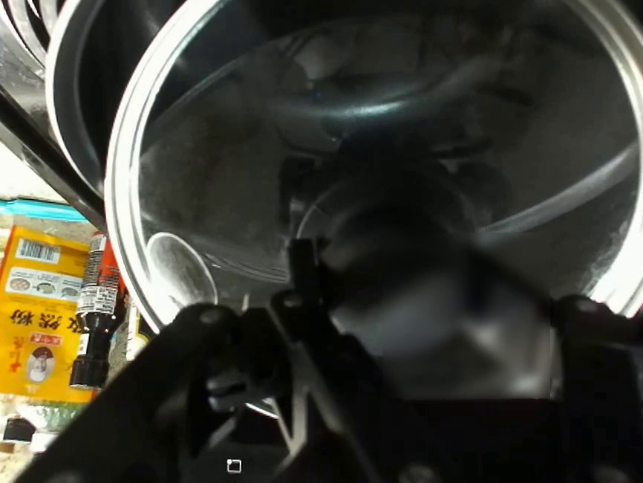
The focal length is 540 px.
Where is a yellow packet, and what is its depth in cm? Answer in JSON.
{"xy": [26, 354], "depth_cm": 54.5}
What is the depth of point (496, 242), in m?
0.18
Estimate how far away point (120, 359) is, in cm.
62.1
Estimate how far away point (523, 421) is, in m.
0.09
